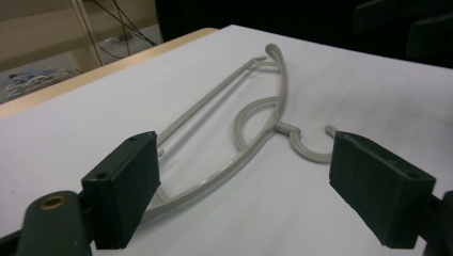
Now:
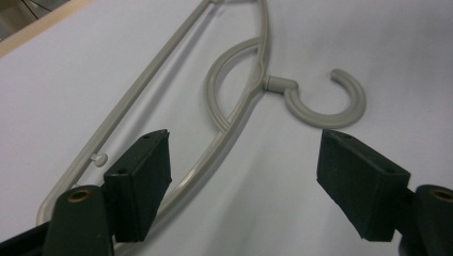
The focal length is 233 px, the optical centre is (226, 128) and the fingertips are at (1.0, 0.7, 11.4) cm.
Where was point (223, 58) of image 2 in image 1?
[250, 106]
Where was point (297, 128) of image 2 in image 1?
[296, 160]
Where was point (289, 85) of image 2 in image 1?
[293, 130]
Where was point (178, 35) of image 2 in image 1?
[220, 87]
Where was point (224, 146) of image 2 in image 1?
[242, 161]
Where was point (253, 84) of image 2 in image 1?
[269, 126]
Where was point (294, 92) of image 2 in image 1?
[297, 135]
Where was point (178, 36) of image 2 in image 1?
[220, 88]
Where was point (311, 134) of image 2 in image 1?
[307, 166]
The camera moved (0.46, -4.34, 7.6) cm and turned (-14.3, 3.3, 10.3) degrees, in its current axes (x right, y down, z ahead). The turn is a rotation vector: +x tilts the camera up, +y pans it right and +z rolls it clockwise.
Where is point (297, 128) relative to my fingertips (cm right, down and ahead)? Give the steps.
Match in image 1: (296, 160)
Lens distortion: small
With the camera's turn undone = (296, 160) rotated by (14.3, -3.3, -10.3) degrees = (281, 90)
Disparity in y = 90 - 128 = -38 px
Pixels from centre = 90 - 128 = -38 px
Depth = (focal length * move down - pixels from centre * move ahead) / disparity = (233 * (-4.34) - (-38) * 7.6) / (-38) = (-1011.22 - (-288.8)) / (-38) = -722.42 / (-38) = 19.0 cm
Right of the camera = (x - centre x) * depth / focal length = (297 - 226) * 19.0 / 233 = 5.8 cm
Down from the camera = (y - centre y) * depth / focal length = (128 - 128) * 19.0 / 233 = 0.0 cm
From the fingertips = (right, down, depth) - fingertips = (5.8, 0.0, 19.0) - (1.0, 0.7, 11.4) = (4.8, -0.7, 7.6) cm
If I closed now, would that point be between the fingertips? no
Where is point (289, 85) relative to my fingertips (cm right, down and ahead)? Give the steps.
Match in image 1: (293, 130)
Lens distortion: small
With the camera's turn undone = (293, 130) rotated by (14.3, -3.3, -10.3) degrees = (275, 60)
Disparity in y = 60 - 85 = -25 px
Pixels from centre = 60 - 128 = -68 px
Depth = (focal length * move down - pixels from centre * move ahead) / disparity = (233 * (-4.34) - (-68) * 7.6) / (-25) = (-1011.22 - (-516.8)) / (-25) = -494.42 / (-25) = 19.8 cm
Right of the camera = (x - centre x) * depth / focal length = (289 - 226) * 19.8 / 233 = 5.4 cm
Down from the camera = (y - centre y) * depth / focal length = (85 - 128) * 19.8 / 233 = -3.7 cm
From the fingertips = (right, down, depth) - fingertips = (5.4, -3.7, 19.8) - (1.0, 0.7, 11.4) = (4.4, -4.4, 8.4) cm
If I closed now, would that point be between the fingertips? no
